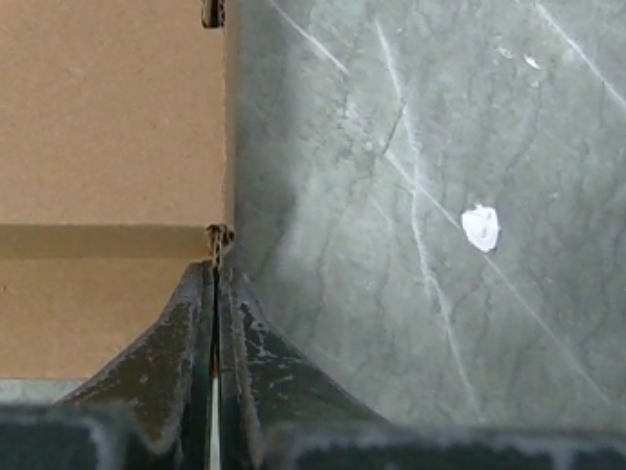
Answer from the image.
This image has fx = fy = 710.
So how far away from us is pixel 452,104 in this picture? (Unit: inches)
6.9in
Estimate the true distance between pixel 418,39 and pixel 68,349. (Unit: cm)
11.1cm
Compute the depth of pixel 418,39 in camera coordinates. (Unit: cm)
17.8cm
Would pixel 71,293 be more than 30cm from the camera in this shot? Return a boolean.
False
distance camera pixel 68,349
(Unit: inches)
5.8in
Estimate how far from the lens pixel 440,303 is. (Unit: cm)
17.0cm
